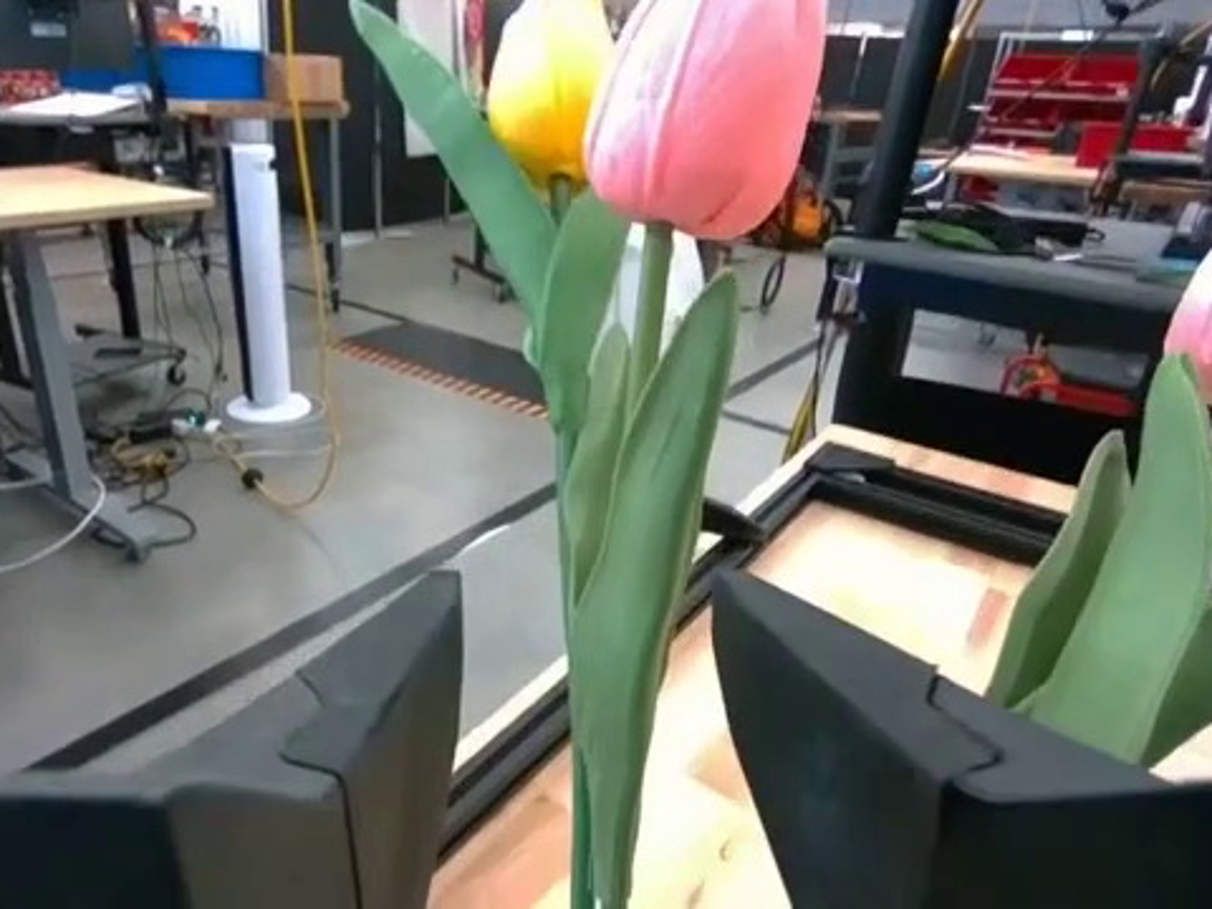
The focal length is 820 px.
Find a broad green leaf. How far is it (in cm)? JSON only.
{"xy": [1107, 685], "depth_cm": 11.2}
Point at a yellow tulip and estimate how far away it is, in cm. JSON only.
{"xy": [551, 61], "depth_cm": 16.8}
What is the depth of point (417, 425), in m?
2.892
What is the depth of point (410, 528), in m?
2.266
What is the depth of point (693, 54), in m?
0.115
